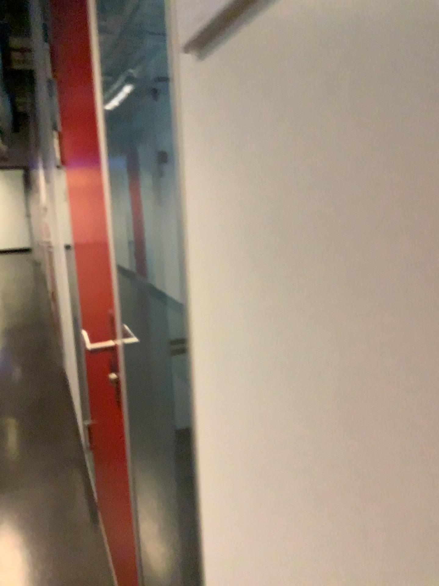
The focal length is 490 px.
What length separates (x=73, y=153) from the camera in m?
1.13

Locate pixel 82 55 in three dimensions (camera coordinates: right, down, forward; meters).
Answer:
(-0.28, -0.47, 1.00)

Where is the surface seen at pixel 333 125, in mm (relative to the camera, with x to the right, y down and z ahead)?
(60, -84, 258)

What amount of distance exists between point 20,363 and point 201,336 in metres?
4.01

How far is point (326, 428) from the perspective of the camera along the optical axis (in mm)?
292

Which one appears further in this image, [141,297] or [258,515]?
[141,297]

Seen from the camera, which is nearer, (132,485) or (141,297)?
(141,297)

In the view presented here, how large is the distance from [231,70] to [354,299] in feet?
0.71

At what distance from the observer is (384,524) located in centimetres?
25

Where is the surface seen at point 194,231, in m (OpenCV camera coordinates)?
(-0.02, -0.05, 0.48)

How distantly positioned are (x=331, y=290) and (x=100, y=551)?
6.63 ft

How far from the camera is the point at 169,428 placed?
992 mm

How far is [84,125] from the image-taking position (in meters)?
1.06

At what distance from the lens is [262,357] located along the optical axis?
1.22ft

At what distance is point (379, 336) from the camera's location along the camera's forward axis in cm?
23

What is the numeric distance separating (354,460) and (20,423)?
10.6ft

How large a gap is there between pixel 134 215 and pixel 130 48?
30 cm

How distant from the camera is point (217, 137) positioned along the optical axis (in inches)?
16.4

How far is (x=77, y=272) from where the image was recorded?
52.7 inches

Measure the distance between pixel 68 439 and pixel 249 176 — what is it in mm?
2835

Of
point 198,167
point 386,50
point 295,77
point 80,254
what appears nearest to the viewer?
point 386,50

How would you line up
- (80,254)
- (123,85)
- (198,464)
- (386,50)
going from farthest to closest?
(80,254), (123,85), (198,464), (386,50)

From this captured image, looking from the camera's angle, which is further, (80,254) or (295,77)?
(80,254)
